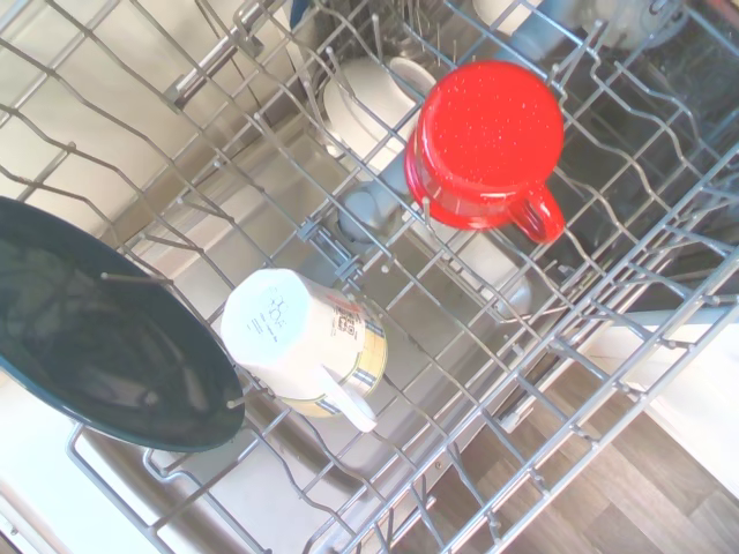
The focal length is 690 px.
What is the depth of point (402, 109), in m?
0.716
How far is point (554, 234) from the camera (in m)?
0.402
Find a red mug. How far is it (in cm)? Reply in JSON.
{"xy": [486, 143], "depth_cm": 37.5}
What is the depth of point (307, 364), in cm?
38.4
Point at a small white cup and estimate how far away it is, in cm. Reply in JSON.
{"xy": [303, 344], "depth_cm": 37.6}
